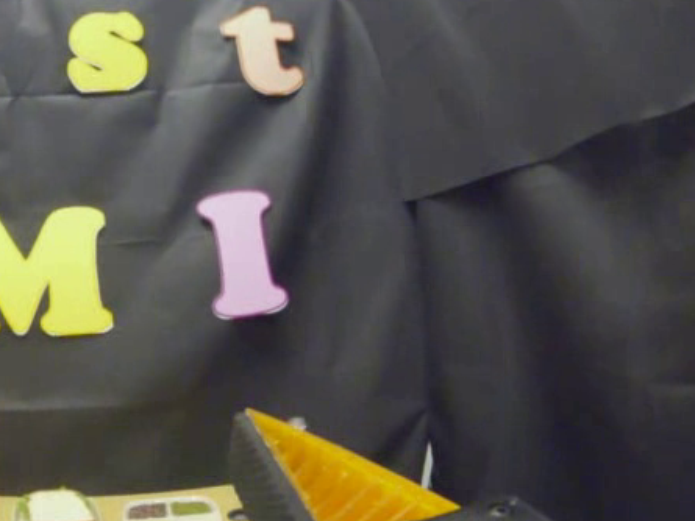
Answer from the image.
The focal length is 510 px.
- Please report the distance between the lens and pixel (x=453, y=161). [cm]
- Roughly 108.3 cm from the viewpoint.
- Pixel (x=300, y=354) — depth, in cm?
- The depth is 112.3 cm.
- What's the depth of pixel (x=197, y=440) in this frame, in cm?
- Maybe 98.7 cm.
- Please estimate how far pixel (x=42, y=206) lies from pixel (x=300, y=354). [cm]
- I'd say 69.0 cm.
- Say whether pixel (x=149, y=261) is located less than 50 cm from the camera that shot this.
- no
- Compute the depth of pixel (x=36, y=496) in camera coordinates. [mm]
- 646 mm or so.
